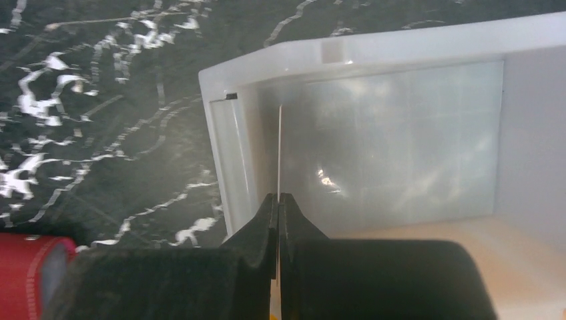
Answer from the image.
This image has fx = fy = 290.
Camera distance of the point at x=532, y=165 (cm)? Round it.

Its depth is about 17 cm.

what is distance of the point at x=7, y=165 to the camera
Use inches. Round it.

7 in from the camera.

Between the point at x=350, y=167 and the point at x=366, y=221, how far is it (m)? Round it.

Roughly 0.04 m in a straight line.

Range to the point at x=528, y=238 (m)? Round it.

0.18 m from the camera.

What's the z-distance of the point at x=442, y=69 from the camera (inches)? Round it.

About 7 in from the camera.

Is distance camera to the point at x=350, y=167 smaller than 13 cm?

no

